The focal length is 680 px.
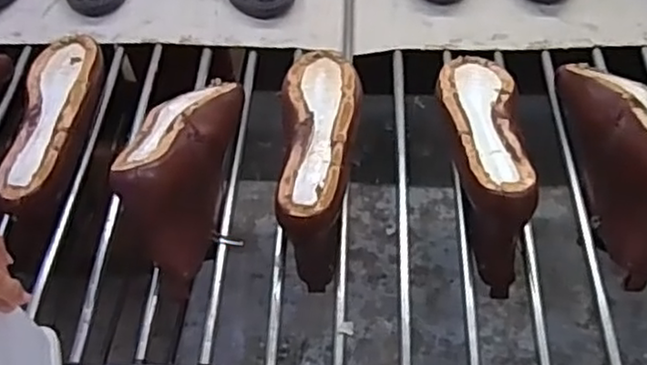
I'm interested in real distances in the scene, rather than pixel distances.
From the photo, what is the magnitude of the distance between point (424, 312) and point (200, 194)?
0.304 m

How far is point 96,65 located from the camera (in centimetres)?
75.8

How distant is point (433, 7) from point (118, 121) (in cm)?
41.3

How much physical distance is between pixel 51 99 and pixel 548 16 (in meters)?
0.584

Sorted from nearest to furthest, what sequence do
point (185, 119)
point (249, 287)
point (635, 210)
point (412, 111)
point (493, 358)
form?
point (635, 210) < point (185, 119) < point (493, 358) < point (249, 287) < point (412, 111)

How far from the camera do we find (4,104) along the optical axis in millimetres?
810

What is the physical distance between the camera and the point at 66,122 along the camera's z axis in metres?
0.704

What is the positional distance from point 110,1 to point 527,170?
60.5 centimetres

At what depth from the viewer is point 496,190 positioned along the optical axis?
59.0cm

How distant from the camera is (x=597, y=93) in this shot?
2.203 ft

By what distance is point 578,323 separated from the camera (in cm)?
76.7

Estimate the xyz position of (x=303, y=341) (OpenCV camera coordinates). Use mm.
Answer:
(-22, 177, 761)

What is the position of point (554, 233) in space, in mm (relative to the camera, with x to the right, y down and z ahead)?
(285, 62, 841)

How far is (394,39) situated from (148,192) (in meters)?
0.379

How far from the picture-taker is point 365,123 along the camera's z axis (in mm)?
933

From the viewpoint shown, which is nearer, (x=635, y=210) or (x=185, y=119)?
(x=635, y=210)

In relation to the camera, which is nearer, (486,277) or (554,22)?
(486,277)

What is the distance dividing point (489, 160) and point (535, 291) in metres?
0.124

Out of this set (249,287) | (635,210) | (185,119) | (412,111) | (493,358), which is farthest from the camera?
(412,111)

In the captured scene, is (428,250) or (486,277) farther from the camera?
(428,250)

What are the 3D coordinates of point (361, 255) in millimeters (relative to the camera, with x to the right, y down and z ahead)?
(46, 89, 838)

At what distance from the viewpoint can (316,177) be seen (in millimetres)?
633

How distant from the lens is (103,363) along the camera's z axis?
0.617 m
